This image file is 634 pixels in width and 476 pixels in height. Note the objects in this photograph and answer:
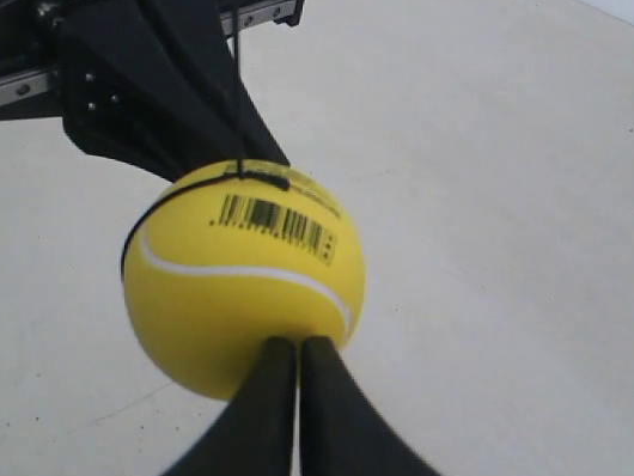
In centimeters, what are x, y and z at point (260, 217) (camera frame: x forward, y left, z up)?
(11.4, 1.1, 0.4)

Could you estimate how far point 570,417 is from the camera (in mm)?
300

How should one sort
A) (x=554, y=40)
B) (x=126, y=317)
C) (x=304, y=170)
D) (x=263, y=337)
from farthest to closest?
(x=554, y=40) → (x=304, y=170) → (x=126, y=317) → (x=263, y=337)

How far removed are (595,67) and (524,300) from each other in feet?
0.94

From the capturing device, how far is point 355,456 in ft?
0.25

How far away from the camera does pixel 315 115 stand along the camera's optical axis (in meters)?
0.48

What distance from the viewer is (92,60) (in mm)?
155

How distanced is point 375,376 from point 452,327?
0.06 meters

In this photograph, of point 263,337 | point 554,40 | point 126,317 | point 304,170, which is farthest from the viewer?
point 554,40

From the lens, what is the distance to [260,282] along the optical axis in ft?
0.36

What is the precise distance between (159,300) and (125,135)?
0.248ft

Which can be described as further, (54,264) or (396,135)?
(396,135)

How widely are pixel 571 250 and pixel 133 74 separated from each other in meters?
0.31

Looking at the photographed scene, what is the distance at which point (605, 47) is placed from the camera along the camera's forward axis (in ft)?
1.81

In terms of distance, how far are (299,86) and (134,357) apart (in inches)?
11.06

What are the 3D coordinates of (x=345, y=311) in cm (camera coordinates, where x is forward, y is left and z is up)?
(12.0, -0.6, -1.5)

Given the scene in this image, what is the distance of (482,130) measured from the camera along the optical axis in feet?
1.52

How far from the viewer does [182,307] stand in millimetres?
112

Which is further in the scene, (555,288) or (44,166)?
(44,166)

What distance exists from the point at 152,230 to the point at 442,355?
23.8 centimetres

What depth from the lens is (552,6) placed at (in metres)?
0.61

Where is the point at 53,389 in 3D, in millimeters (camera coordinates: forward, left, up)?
(309, 137, -79)
